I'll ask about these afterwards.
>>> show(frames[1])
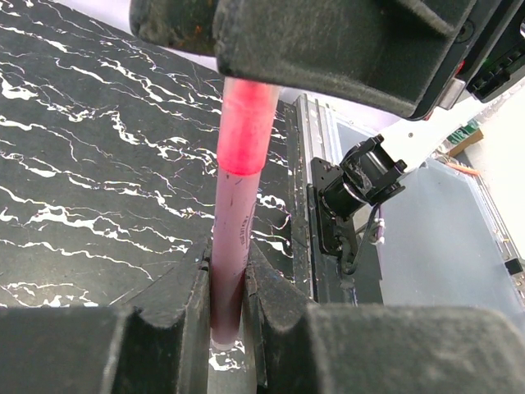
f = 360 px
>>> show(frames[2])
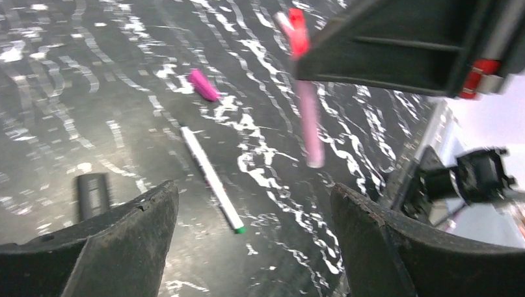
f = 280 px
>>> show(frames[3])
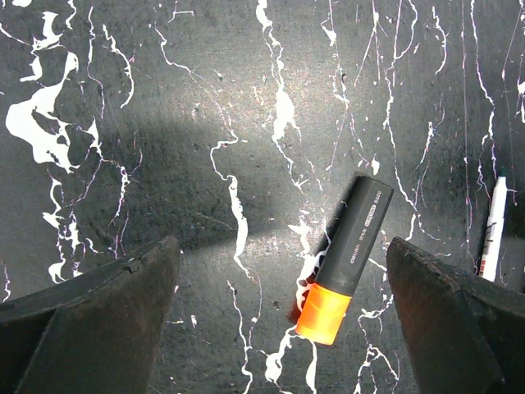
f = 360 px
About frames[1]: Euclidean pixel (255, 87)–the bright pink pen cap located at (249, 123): 0.8 cm
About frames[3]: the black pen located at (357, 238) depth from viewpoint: 21.2 cm
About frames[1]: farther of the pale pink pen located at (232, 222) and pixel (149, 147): pixel (149, 147)
